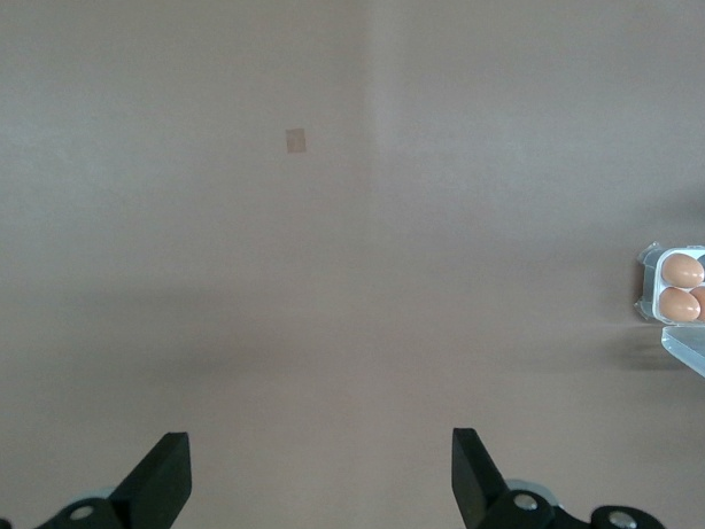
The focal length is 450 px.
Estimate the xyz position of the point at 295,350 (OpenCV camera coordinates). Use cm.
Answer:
(-7.7, 11.7, 60.4)

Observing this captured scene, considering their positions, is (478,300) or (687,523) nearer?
(478,300)

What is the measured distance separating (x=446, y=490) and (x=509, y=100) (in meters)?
0.548

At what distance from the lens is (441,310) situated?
60.4 centimetres

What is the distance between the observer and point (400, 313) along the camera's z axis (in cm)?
60.3

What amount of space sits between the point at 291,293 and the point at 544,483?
46.3cm

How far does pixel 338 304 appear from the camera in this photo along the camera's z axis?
0.598 metres

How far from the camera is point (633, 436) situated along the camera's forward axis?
638 mm

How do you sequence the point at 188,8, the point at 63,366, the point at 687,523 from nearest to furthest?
the point at 188,8, the point at 63,366, the point at 687,523

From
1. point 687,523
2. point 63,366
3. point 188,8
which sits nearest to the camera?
point 188,8

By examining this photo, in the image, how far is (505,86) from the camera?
57.0cm

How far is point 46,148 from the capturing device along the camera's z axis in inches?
22.00

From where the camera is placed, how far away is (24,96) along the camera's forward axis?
1.805 ft

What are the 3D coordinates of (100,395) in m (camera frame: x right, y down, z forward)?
(-0.345, 0.179, 0.601)

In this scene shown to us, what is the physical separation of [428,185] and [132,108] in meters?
0.388

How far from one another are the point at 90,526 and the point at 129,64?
0.588 metres

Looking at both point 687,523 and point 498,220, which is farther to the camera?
point 687,523

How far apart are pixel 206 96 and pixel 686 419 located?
2.628 feet

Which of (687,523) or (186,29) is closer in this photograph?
(186,29)

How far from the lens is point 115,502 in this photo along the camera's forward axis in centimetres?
11.0

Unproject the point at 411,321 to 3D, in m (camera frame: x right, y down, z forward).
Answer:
(0.080, 0.078, 0.605)

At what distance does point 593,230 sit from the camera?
0.598 meters

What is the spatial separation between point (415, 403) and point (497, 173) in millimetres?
332
